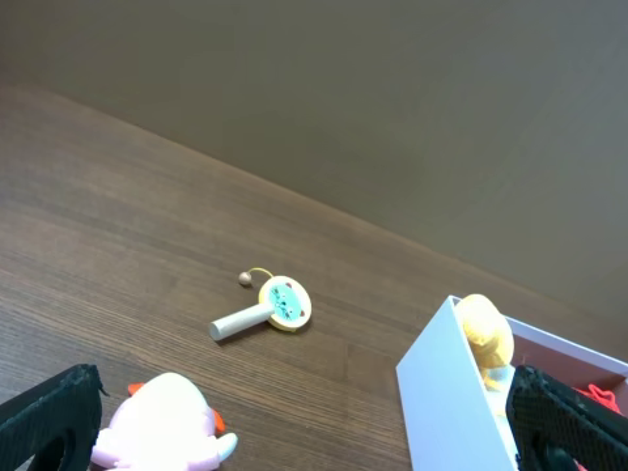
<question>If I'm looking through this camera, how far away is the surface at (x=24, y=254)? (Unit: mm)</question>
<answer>317 millimetres.</answer>
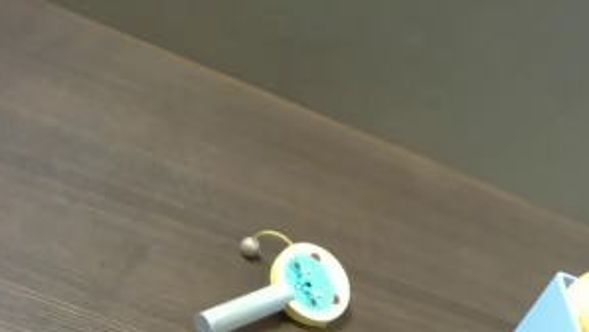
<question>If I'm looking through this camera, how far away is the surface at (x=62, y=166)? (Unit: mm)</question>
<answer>410 millimetres.</answer>
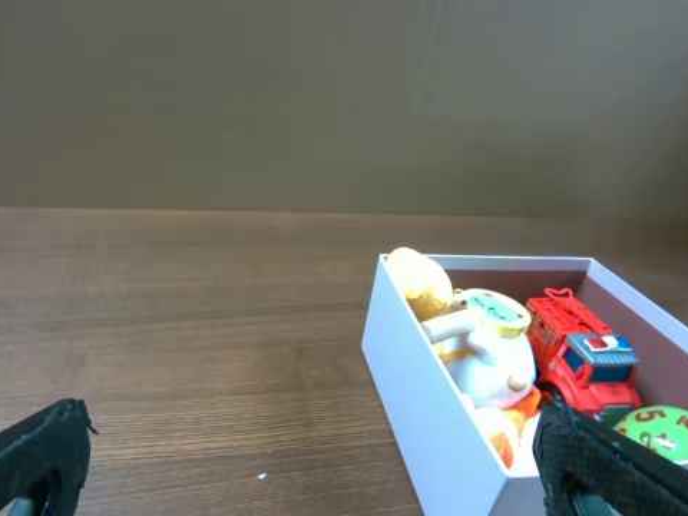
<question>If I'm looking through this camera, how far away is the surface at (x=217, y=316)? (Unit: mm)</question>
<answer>406 millimetres.</answer>
